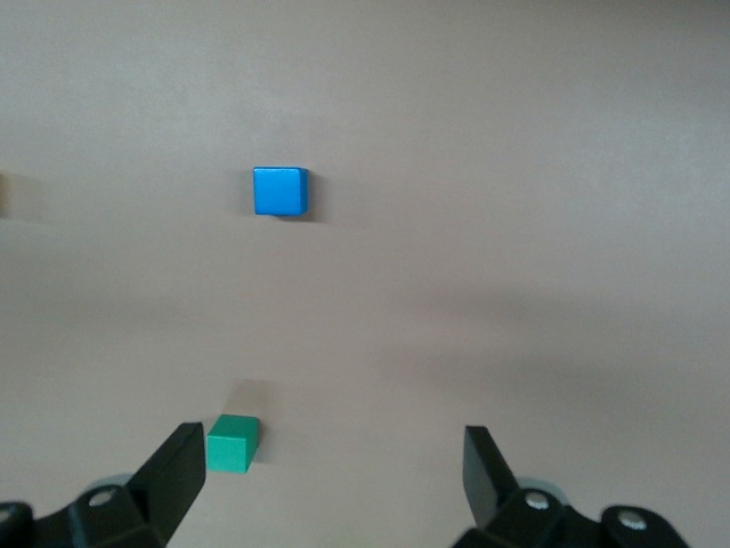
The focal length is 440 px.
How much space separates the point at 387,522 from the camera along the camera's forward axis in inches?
23.69

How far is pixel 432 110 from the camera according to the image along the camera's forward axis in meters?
0.487

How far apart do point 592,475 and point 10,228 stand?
2.617 ft

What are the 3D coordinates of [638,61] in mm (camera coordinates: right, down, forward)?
(291, -231, 471)

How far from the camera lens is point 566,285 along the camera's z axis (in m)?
0.525

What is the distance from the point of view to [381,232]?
0.518 metres

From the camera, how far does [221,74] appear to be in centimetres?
48.6

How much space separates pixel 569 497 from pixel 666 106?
49.7cm

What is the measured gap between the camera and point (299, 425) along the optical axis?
0.574m

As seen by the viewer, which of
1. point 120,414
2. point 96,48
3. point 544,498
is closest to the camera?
point 544,498

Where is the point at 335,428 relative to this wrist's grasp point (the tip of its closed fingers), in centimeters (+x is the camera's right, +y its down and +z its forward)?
(-3.1, 13.9, 40.9)

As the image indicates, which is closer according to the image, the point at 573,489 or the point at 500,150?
the point at 500,150

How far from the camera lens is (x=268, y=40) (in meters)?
0.477

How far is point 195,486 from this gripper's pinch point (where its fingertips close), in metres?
0.051

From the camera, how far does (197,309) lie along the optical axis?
21.41 inches

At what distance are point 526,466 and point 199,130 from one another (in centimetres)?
58.2

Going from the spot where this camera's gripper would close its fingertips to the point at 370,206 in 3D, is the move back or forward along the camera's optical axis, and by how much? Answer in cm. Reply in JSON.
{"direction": "forward", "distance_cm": 34.8}

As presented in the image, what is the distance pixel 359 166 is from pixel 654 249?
35.7 cm

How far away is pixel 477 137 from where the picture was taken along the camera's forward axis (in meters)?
0.492

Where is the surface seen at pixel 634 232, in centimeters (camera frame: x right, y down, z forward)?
(31.0, -5.1, 50.9)

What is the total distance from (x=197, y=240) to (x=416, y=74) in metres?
0.315

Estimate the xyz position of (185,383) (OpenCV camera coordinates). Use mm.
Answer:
(-235, 138, 565)

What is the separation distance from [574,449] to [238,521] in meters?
0.463

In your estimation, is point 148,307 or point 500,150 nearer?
point 500,150

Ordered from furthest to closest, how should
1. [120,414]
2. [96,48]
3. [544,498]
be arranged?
1. [120,414]
2. [96,48]
3. [544,498]

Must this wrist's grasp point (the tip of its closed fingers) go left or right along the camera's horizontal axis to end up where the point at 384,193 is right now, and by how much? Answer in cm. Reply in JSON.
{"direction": "right", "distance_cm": 3.0}

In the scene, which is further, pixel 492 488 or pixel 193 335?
pixel 193 335
